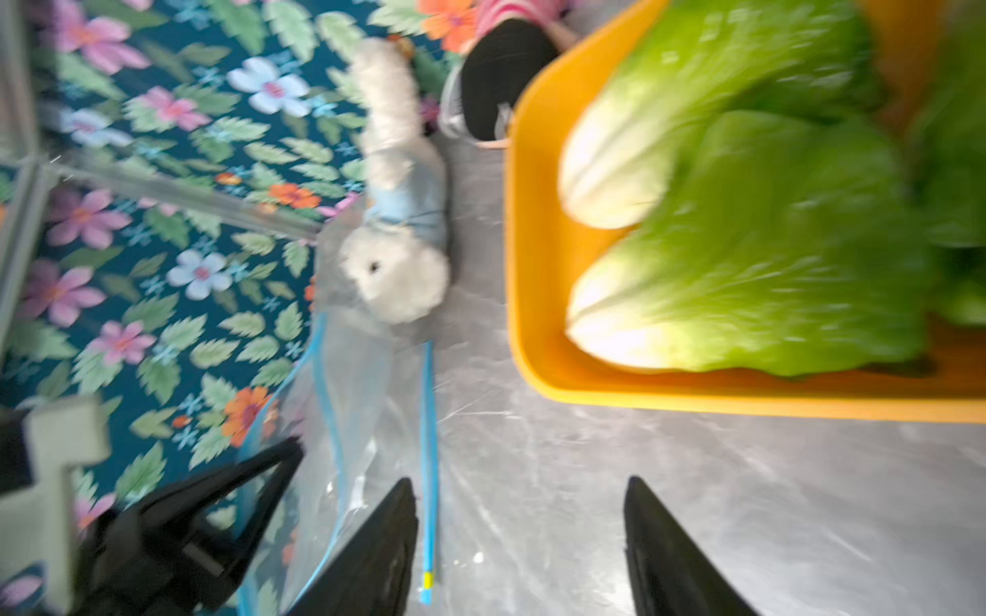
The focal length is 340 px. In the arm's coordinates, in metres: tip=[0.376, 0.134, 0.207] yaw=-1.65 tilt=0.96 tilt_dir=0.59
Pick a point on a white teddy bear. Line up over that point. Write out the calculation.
White teddy bear: pixel (392, 255)
Where the gripper would land: (702, 435)
Error right in the picture ≈ -0.270 m
Error up in the picture ≈ 0.161 m
Picture right, in the arm's axes = (cos(yaw), sin(yaw)) = (cos(-1.65), sin(-1.65)) = (-0.079, -0.997)
Picture up, in the arm's axes = (-sin(yaw), cos(yaw)) = (0.997, -0.079)
Move = error right × picture right + error up × picture up = -0.270 × (-0.079, -0.997) + 0.161 × (0.997, -0.079) = (0.182, 0.256) m
Target = tip + move = (0.376, 0.134) + (0.182, 0.256) = (0.558, 0.390) m
Distance to move = √(0.182² + 0.256²) = 0.314 m
Already lined up (within 0.02 m)? 0.314 ≥ 0.02, so no
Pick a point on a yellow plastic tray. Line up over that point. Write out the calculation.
Yellow plastic tray: pixel (552, 247)
Where the gripper would land: (702, 435)
Error right in the picture ≈ -0.096 m
Error up in the picture ≈ 0.143 m
Picture right, in the arm's axes = (cos(yaw), sin(yaw)) = (cos(-1.65), sin(-1.65)) = (-0.079, -0.997)
Picture up, in the arm's axes = (-sin(yaw), cos(yaw)) = (0.997, -0.079)
Move = error right × picture right + error up × picture up = -0.096 × (-0.079, -0.997) + 0.143 × (0.997, -0.079) = (0.150, 0.084) m
Target = tip + move = (0.376, 0.134) + (0.150, 0.084) = (0.526, 0.218) m
Distance to move = √(0.150² + 0.084²) = 0.172 m
Already lined up (within 0.02 m)? 0.172 ≥ 0.02, so no
